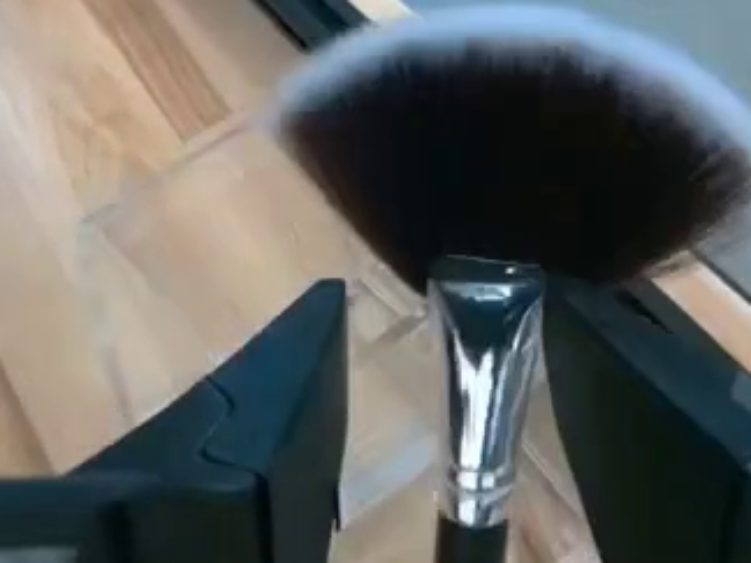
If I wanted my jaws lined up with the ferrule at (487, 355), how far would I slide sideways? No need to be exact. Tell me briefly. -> From here, 4 millimeters to the right.
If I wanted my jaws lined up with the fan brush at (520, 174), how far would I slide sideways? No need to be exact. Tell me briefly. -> From here, 8 millimeters to the right.
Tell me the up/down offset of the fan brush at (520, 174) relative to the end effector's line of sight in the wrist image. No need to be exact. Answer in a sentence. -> You need 20 millimeters up.
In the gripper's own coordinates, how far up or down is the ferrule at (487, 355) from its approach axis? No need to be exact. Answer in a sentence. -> The ferrule at (487, 355) is 4 millimeters down.
